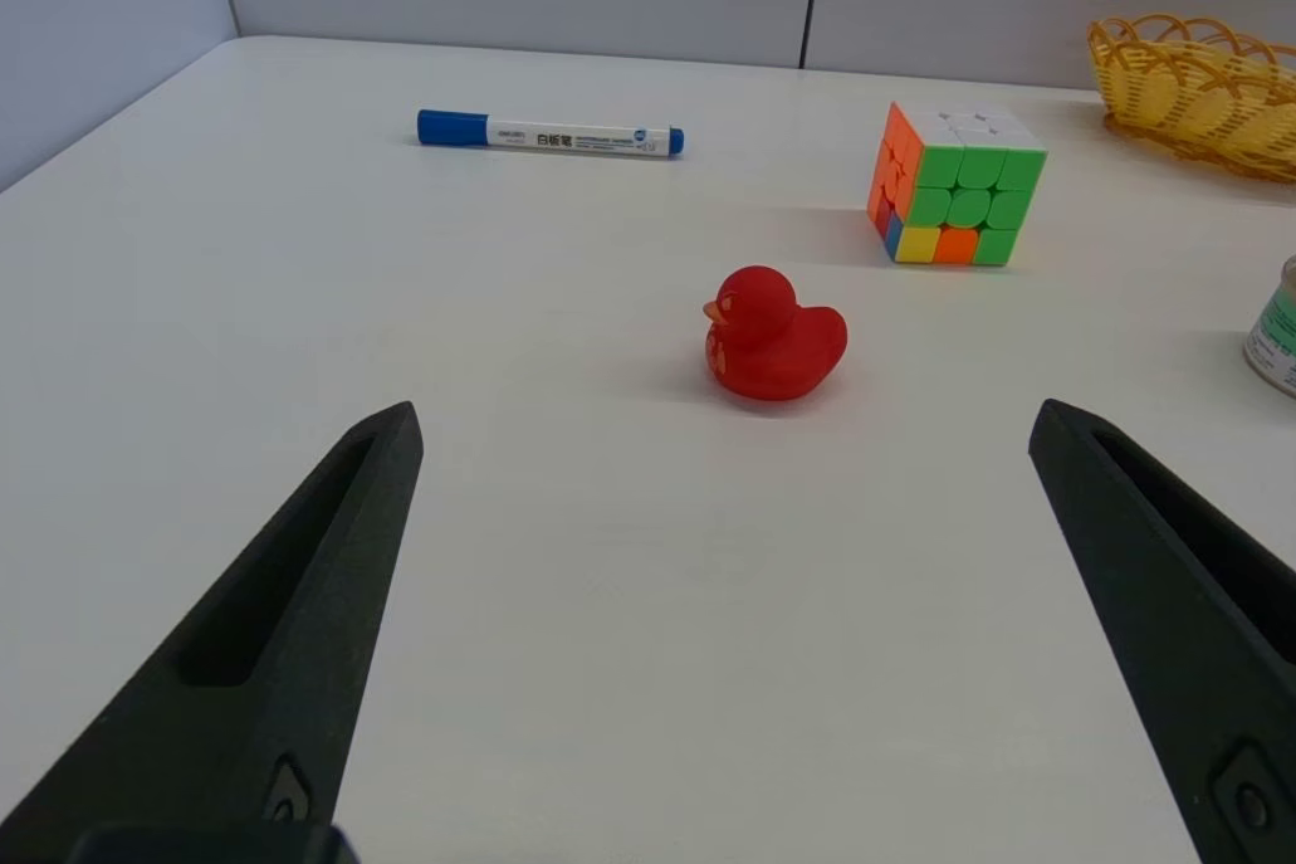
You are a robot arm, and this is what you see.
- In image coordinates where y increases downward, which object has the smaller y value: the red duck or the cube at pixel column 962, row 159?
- The cube
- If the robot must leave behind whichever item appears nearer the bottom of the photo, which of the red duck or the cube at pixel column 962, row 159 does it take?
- The cube
